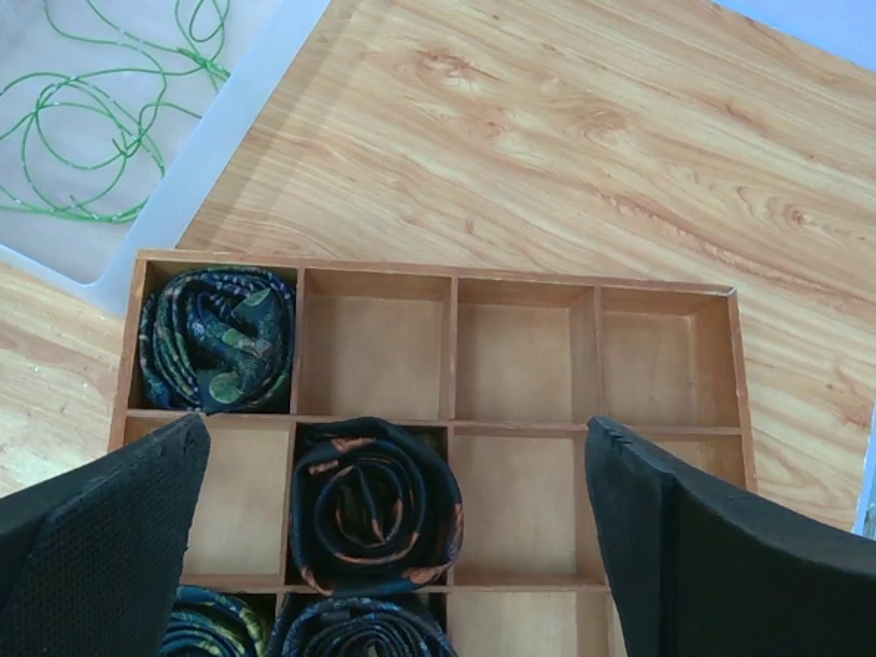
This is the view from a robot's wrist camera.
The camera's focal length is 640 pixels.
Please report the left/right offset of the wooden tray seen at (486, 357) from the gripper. 4.5 centimeters right.
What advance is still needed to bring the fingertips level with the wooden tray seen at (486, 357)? About 17.0 centimeters.
